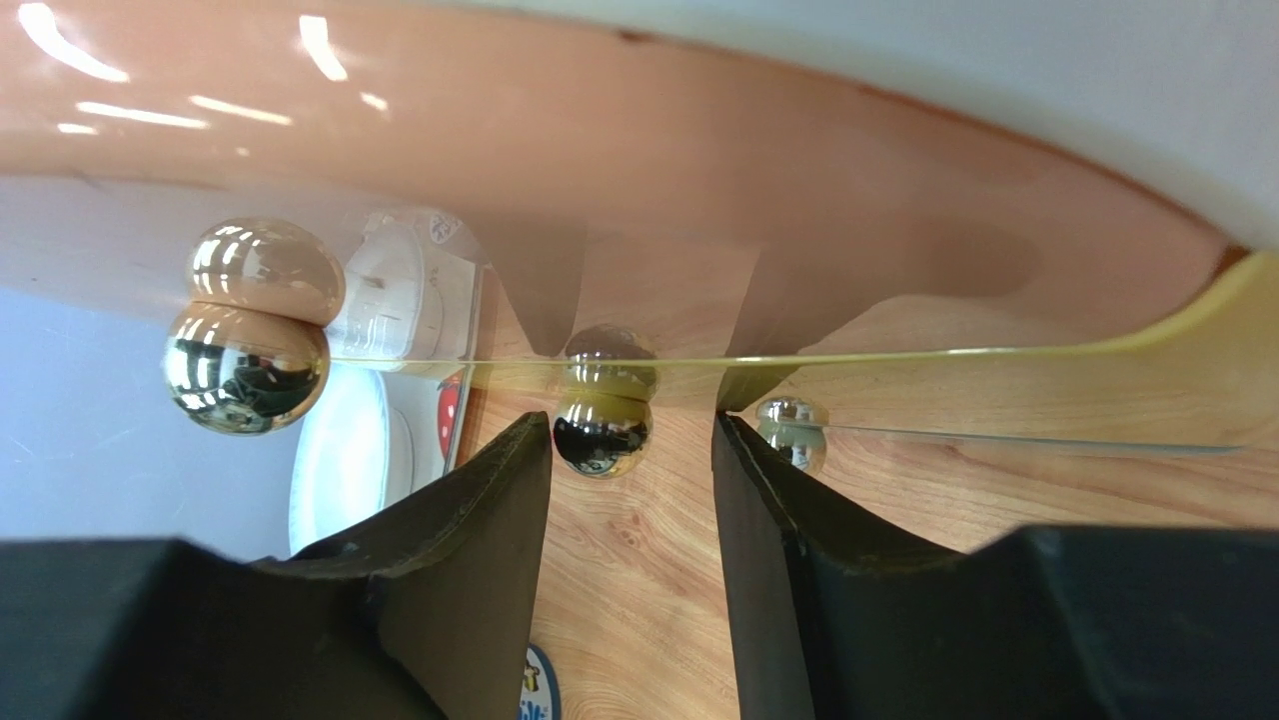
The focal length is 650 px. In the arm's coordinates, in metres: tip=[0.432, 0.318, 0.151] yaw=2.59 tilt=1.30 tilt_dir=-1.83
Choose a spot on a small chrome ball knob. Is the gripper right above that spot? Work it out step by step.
Small chrome ball knob: at (246, 356)
Spot straight below the gripper: (628, 431)
Offset right in the image: about 0.004 m
Offset up in the image: about 0.000 m
Image right, in the arm's axes = (cos(yaw), sin(yaw)) = (cos(2.59), sin(2.59)) = (-0.852, 0.524)
Image up, in the arm's axes = (-sin(yaw), cos(yaw)) = (-0.524, -0.852)
Move = offset right * image right + offset up * image up = 0.004 * (-0.852, 0.524) + 0.000 * (-0.524, -0.852) = (-0.003, 0.002) m
New position = tip + move = (0.432, 0.318) + (-0.003, 0.002) = (0.429, 0.320) m
Length of the move = sqrt((-0.003)^2 + 0.002^2) = 0.004 m
Lined up (within 0.02 m)? 0.004 < 0.02, so yes
